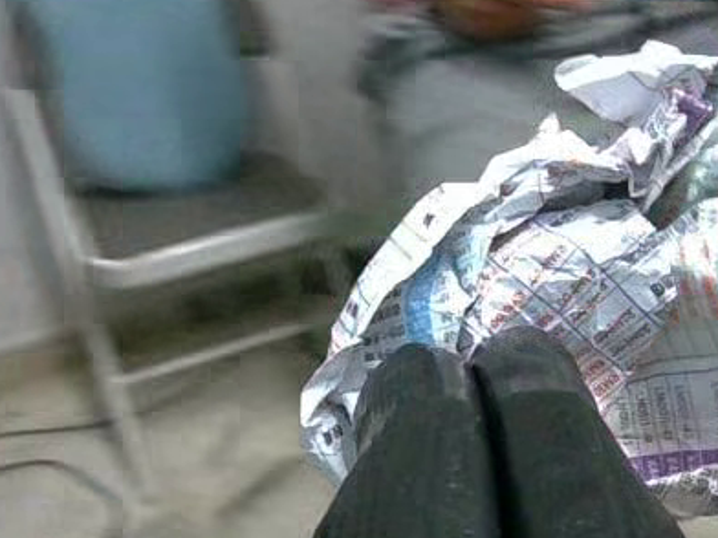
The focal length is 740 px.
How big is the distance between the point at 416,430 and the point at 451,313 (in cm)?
4.8

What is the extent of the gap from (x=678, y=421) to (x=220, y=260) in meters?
0.965

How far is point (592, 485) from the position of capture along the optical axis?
6.3 centimetres

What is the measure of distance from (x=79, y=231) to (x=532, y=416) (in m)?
1.132

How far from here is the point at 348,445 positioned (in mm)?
119

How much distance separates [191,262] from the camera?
1037 mm

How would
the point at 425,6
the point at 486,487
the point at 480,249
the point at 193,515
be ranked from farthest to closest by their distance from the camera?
the point at 193,515
the point at 425,6
the point at 480,249
the point at 486,487

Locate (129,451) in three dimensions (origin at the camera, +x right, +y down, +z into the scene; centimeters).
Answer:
(-34.8, 28.0, 113.4)

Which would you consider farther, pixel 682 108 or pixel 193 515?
pixel 193 515

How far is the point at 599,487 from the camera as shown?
2.45 inches

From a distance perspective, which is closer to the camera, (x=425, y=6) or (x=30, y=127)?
(x=425, y=6)

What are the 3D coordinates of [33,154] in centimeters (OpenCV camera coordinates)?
(-48.0, -16.7, 114.5)

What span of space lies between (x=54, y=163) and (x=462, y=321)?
118.3 centimetres

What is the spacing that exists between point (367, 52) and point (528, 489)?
0.789 metres

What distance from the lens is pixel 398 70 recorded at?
30.10 inches

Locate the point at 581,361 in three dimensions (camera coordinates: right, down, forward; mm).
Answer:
(39, 16, 124)

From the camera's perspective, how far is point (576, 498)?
0.061 m

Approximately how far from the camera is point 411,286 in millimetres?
119

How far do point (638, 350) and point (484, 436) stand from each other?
65 millimetres

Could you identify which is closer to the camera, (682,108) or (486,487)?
(486,487)

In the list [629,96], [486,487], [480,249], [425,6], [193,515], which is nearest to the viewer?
[486,487]

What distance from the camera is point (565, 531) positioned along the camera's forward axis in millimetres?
59

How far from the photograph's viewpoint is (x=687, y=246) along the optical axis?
0.125m
